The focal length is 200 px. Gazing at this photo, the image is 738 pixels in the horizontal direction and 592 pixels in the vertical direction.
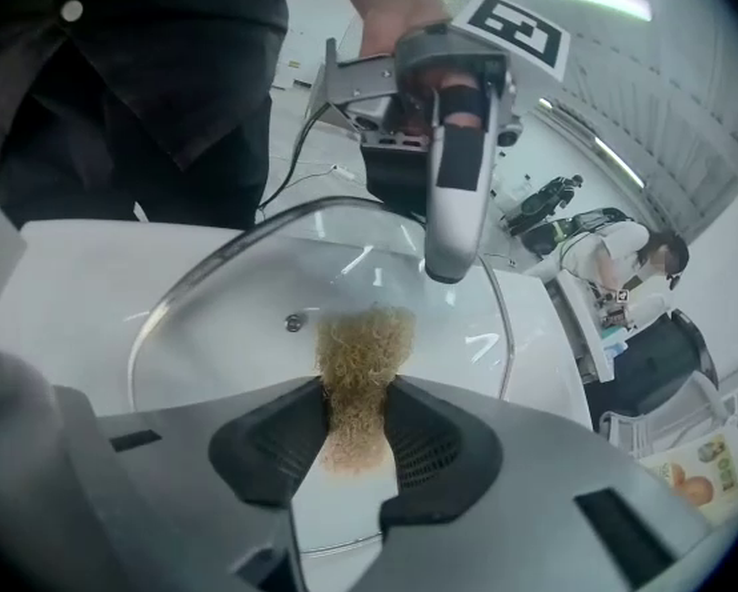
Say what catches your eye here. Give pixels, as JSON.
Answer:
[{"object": "round clear glass pot lid", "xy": [223, 306]}]

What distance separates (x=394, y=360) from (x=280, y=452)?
6.7 cm

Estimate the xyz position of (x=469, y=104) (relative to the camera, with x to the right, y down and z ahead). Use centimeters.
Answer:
(4.9, -8.8, 6.6)

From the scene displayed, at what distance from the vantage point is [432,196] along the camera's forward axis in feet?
0.301

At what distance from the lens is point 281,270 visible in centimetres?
11.7

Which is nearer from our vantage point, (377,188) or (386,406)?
(386,406)

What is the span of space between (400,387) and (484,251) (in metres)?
3.021

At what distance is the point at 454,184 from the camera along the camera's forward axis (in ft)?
0.277

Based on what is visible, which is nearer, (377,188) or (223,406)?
(223,406)

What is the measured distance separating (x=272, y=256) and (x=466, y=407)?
126 millimetres

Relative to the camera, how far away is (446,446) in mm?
62

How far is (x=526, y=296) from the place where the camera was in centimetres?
30.5

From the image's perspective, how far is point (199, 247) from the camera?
0.302 feet

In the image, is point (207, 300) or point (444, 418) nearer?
point (444, 418)

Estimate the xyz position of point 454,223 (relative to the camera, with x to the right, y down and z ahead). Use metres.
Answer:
(0.042, -0.035, 0.091)

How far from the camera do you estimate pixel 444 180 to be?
85 mm

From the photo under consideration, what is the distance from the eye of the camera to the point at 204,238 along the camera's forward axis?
3.69 inches

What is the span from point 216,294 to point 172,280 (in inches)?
1.12
